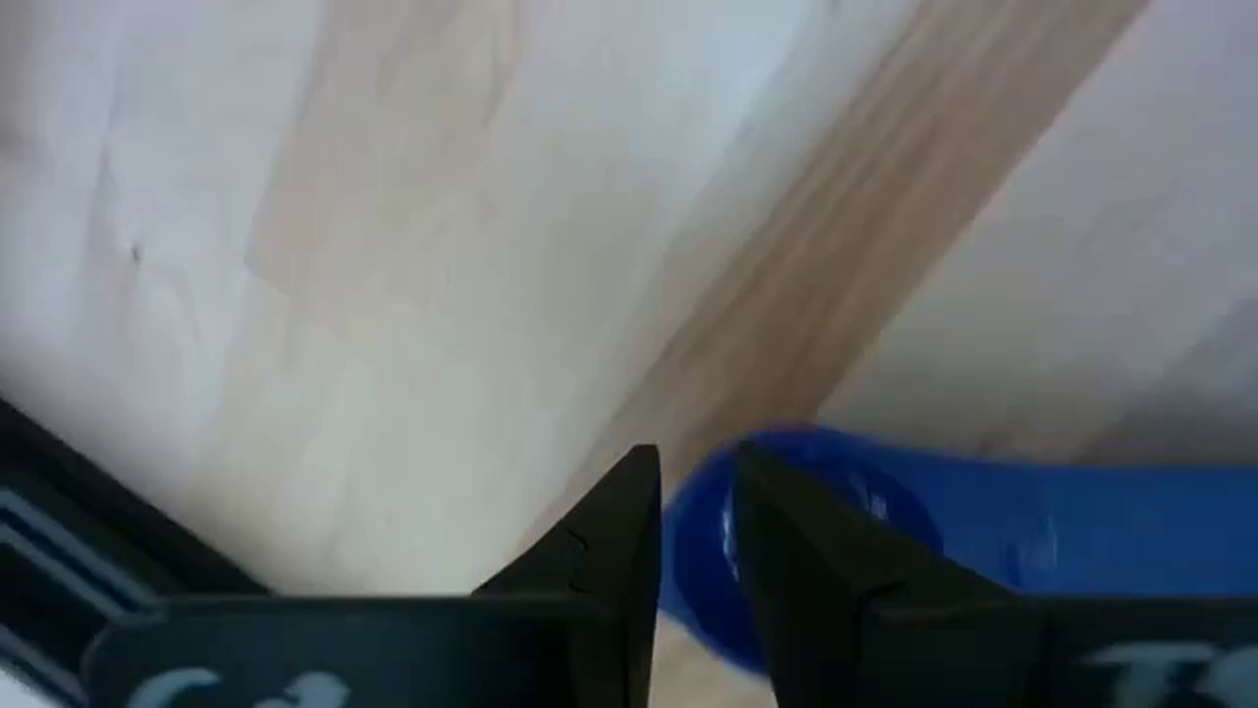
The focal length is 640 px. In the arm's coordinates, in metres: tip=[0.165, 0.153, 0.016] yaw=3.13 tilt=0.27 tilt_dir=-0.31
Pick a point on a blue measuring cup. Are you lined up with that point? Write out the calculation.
Blue measuring cup: pixel (983, 531)
Spot straight below the gripper: (720, 408)
Gap right in the image ≈ 0.050 m
Gap up in the image ≈ -0.013 m
Image right, in the arm's axes = (cos(yaw), sin(yaw)) = (cos(3.13), sin(3.13)) = (-1.000, 0.012)
Image up, in the arm's axes = (-sin(yaw), cos(yaw)) = (-0.012, -1.000)
Move = gap right × image right + gap up × image up = 0.050 × (-1.000, 0.012) + (-0.013) × (-0.012, -1.000) = (-0.050, 0.014) m
New position = tip + move = (0.165, 0.153) + (-0.050, 0.014) = (0.115, 0.167) m
Length of the move = √((-0.050)² + 0.014²) = 0.052 m
Lined up (within 0.02 m)? 0.052 ≥ 0.02, so no
